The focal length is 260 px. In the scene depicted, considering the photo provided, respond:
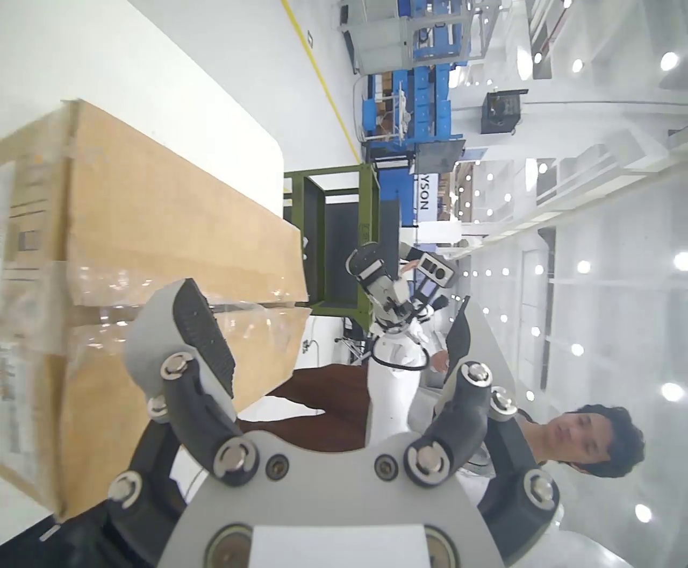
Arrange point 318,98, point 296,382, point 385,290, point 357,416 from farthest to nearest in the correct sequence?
point 318,98 > point 296,382 > point 357,416 > point 385,290

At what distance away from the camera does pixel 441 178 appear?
5.79 metres

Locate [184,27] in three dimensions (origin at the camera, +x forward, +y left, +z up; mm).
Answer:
(1059, 686, 1182)

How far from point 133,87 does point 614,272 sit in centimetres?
582.1

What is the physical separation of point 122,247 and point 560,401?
6112 millimetres

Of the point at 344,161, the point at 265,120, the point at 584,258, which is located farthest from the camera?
the point at 584,258

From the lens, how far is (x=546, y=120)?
154.95 inches

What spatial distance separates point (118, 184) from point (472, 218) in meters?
6.93

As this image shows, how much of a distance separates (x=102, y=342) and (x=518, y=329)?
21.280ft

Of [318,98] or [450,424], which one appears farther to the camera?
[318,98]

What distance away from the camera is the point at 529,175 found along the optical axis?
478.6 centimetres

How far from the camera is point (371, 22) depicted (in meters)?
3.00

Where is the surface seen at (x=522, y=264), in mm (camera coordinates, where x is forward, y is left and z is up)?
(5303, -3956, 482)

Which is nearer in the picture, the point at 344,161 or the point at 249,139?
the point at 249,139

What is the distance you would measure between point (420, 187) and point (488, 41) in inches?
103.09

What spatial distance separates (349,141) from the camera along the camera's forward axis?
376.8cm

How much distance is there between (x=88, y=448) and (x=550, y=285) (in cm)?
625.2

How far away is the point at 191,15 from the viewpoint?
1083 millimetres

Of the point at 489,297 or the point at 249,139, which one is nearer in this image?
the point at 249,139

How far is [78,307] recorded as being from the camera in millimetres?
133

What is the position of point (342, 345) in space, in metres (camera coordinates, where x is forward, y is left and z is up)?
(3.860, -0.111, -0.869)

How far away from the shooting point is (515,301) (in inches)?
211.42

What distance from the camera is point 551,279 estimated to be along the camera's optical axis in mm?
4730
